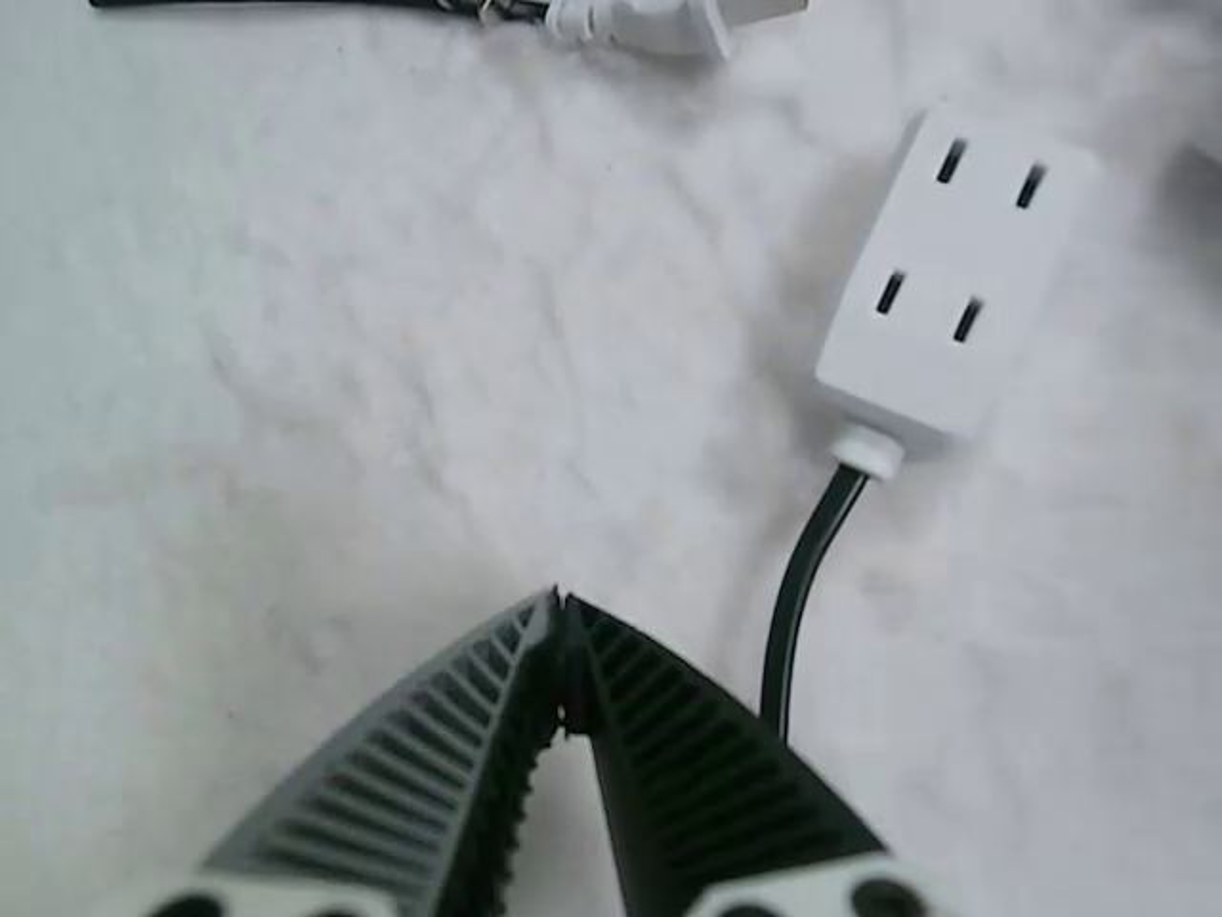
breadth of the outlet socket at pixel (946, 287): 2.4 cm.
